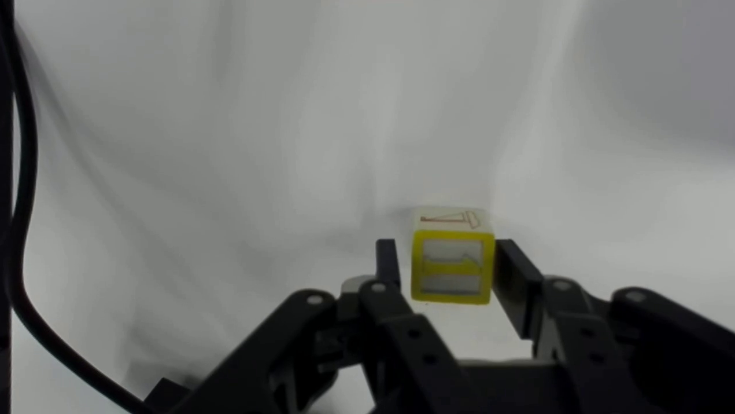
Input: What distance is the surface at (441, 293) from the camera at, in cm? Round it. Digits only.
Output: 16
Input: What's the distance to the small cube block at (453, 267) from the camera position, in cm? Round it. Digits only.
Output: 16
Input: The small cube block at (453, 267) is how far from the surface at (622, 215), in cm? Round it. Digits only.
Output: 8
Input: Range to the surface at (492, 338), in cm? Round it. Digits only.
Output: 20
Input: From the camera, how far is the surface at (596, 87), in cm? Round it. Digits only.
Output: 16
